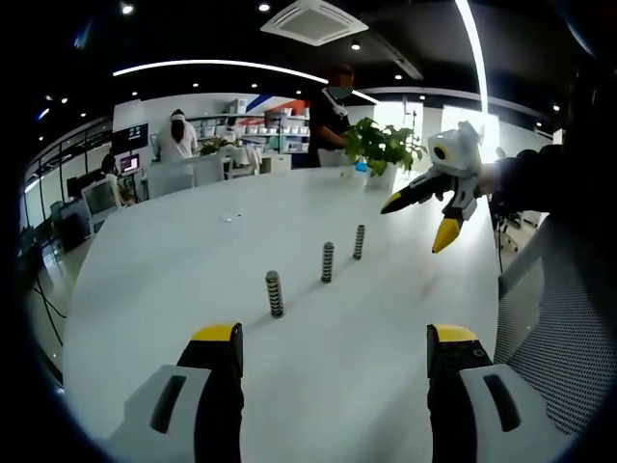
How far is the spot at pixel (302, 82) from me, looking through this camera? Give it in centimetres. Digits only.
363.1
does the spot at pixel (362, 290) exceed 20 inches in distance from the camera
No
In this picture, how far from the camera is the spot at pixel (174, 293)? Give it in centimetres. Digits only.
21.9
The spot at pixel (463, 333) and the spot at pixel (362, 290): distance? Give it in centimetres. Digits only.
19.0
